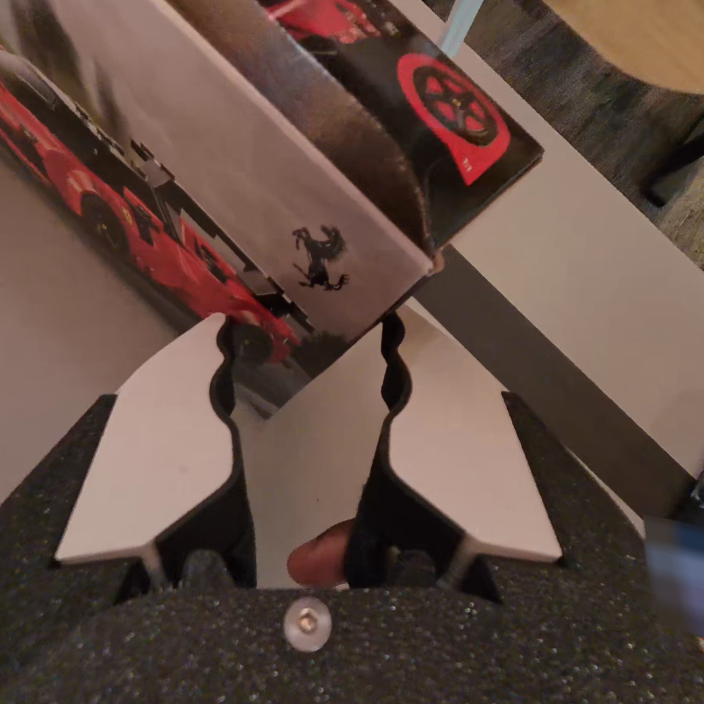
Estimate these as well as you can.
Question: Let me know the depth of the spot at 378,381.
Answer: 22.7 cm

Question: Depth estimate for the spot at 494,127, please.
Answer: 9.4 cm

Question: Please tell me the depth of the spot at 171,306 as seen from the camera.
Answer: 17.7 cm

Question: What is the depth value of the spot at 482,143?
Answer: 9.1 cm

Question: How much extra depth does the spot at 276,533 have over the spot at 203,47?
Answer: 11.5 cm

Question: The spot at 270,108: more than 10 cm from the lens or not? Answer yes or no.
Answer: no

